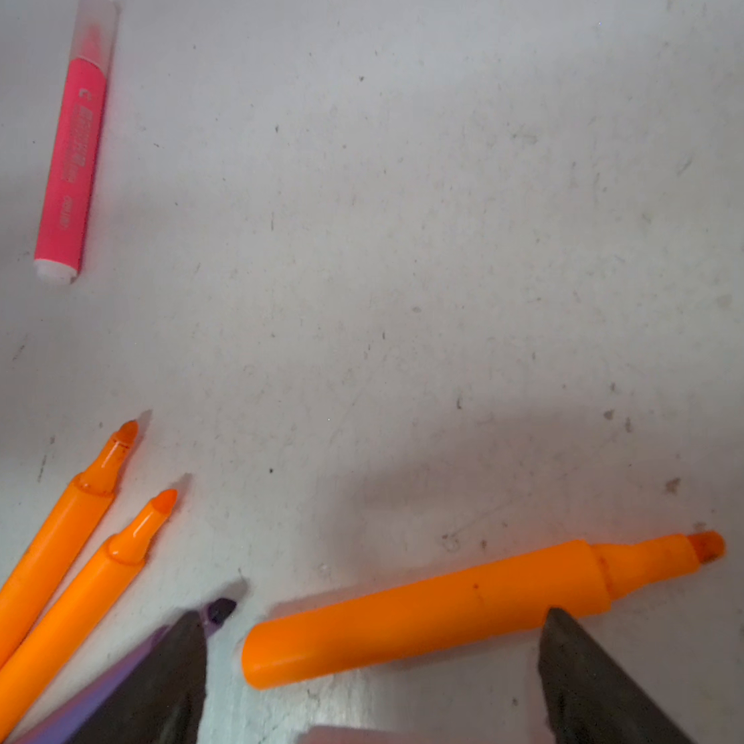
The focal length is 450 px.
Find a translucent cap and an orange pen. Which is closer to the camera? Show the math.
Translucent cap: at (99, 15), depth ~ 22.3 cm
Orange pen: at (455, 609), depth ~ 10.9 cm
Comparison: 10.9 < 22.3
Closer to the camera: orange pen
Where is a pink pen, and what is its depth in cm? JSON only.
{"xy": [59, 247], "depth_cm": 19.2}
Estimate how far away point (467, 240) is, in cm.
14.0
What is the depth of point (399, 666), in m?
0.123
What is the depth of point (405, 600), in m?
0.115
